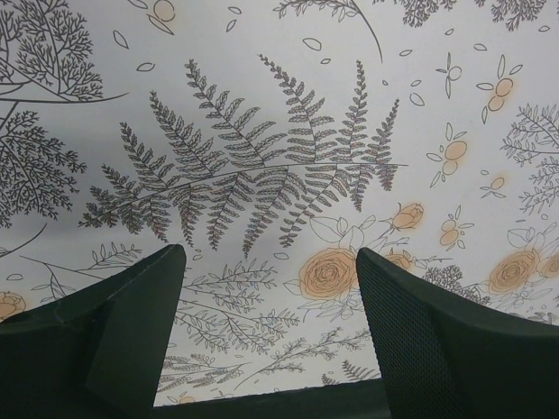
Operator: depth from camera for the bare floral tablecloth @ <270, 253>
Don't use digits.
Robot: Twenty centimetres
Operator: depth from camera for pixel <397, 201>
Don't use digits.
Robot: Twenty centimetres
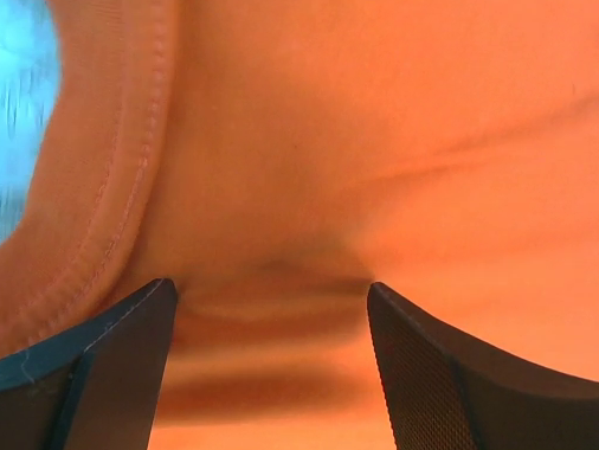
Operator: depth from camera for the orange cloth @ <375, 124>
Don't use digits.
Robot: Thirteen centimetres
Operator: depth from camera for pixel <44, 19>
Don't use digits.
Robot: Eleven centimetres
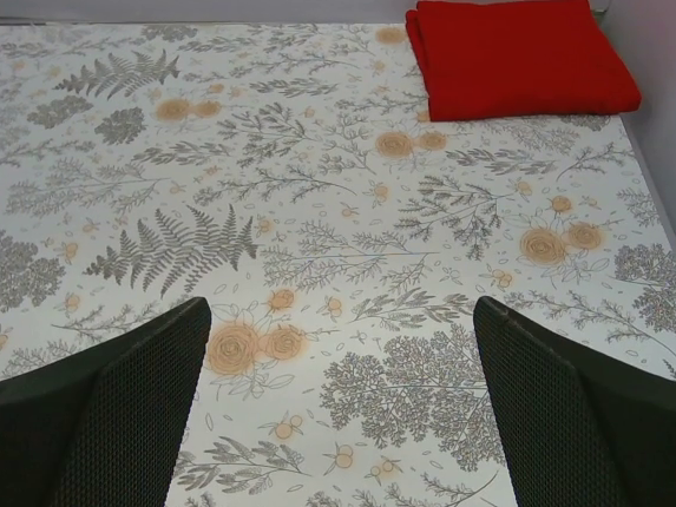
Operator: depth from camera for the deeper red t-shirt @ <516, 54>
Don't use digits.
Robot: Fifty-two centimetres
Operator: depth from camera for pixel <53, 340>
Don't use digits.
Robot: Thirty-eight centimetres
